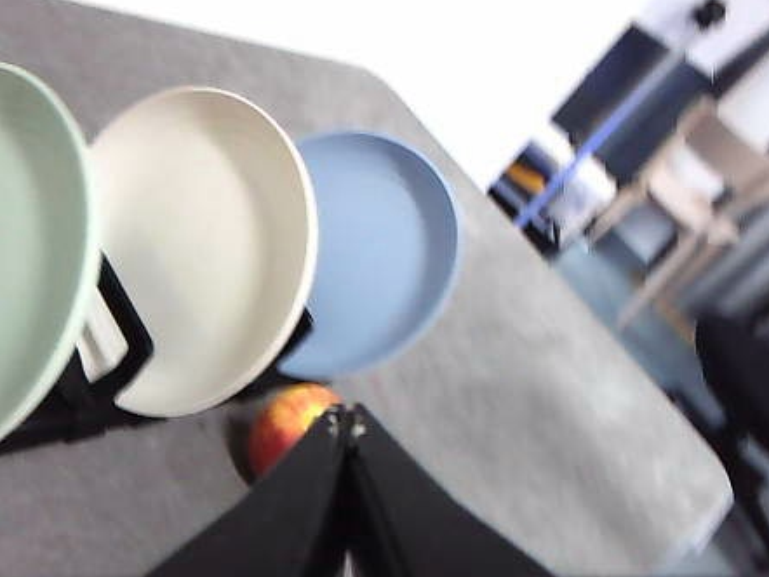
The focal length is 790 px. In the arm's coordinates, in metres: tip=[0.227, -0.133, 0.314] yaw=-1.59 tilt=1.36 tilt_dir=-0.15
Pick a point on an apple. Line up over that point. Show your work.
Apple: at (300, 405)
Spot straight below the gripper: below the picture
Error right in the picture ≈ 0.111 m
Error up in the picture ≈ 0.271 m
Picture right, in the arm's axes = (cos(yaw), sin(yaw)) = (cos(-1.59), sin(-1.59)) = (-0.019, -1.000)
Picture up, in the arm's axes = (-sin(yaw), cos(yaw)) = (1.000, -0.019)
Move = error right × picture right + error up × picture up = 0.111 × (-0.019, -1.000) + 0.271 × (1.000, -0.019) = (0.269, -0.116) m
New position = tip + move = (0.227, -0.133) + (0.269, -0.116) = (0.496, -0.249) m
Length of the move = √(0.269² + (-0.116)²) = 0.293 m
Lined up to begin with (within 0.02 m)? 0.293 ≥ 0.02, so no
